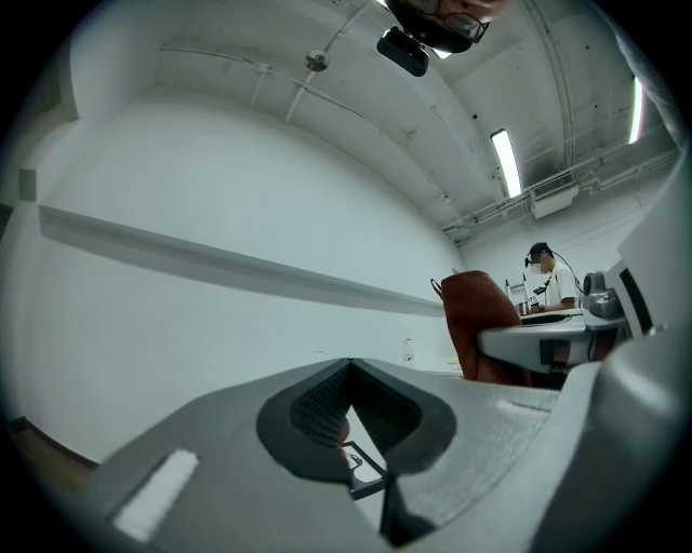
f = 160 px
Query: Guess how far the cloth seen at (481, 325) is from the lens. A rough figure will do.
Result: 14 cm
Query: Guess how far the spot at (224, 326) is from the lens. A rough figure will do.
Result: 72 cm
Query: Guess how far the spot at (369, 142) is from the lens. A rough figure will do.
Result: 151 cm
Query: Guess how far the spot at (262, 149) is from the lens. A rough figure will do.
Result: 99 cm
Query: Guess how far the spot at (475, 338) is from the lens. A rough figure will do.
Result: 14 cm
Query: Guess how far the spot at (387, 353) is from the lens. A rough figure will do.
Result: 132 cm
